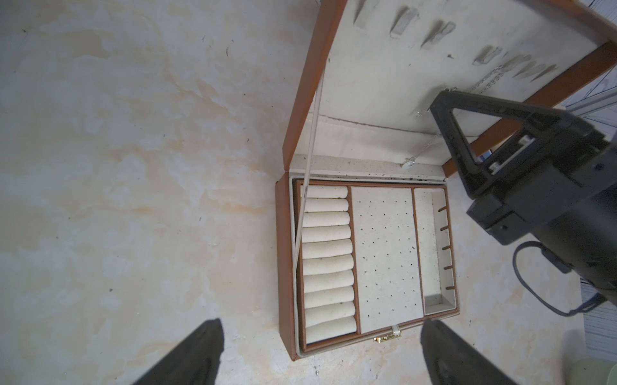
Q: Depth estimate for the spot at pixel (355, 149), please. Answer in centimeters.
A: About 21.6 cm
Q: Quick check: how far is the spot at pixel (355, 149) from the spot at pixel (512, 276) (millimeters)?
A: About 442 mm
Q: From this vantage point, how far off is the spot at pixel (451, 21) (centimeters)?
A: About 11.9 cm
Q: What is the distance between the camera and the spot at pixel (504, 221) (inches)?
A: About 4.7 in
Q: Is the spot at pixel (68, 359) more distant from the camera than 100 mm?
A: Yep
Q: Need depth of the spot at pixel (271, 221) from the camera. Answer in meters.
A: About 0.266 m
